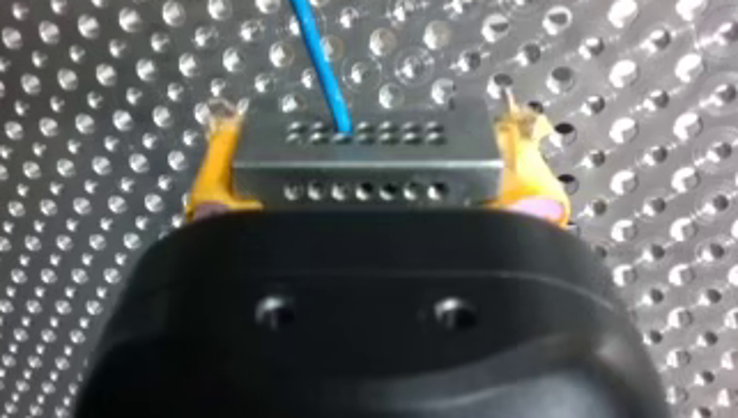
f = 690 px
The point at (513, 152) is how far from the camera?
12.8 cm from the camera.

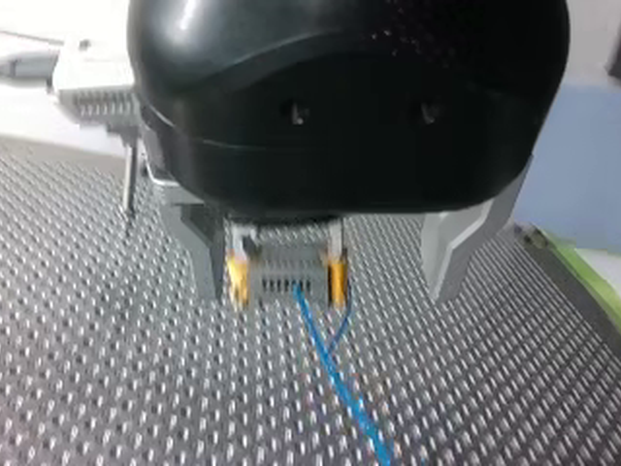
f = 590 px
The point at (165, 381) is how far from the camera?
42.6 cm from the camera.

